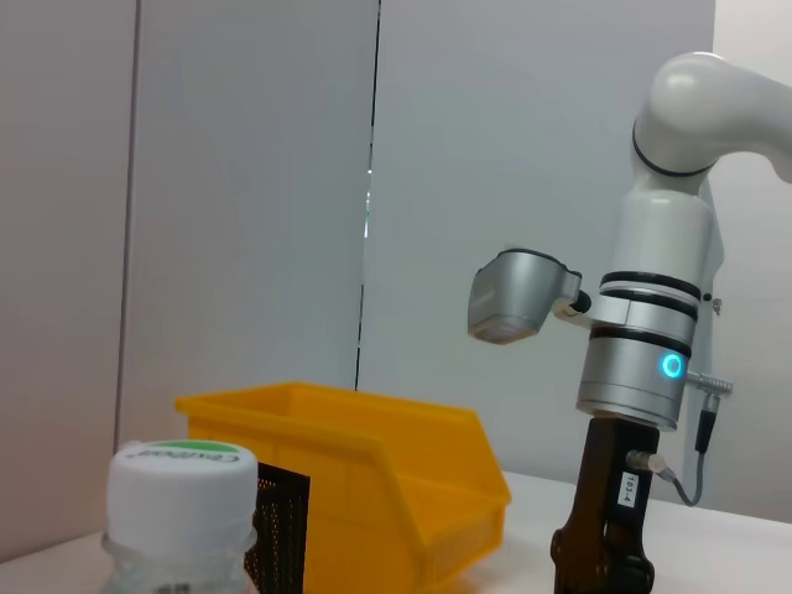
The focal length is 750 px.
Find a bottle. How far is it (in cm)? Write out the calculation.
Pixel: (180, 535)
Edge pixels: (108, 517), (251, 517)
Span in pixels = 251 - 108 = 143 px
Actual span ≈ 3.0 cm
Depth = focal length × actual span / span in pixels = 750 × 3.0 / 143 = 15.7 cm
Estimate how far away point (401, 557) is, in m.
0.465
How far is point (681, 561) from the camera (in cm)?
63.5
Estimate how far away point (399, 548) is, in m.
0.466
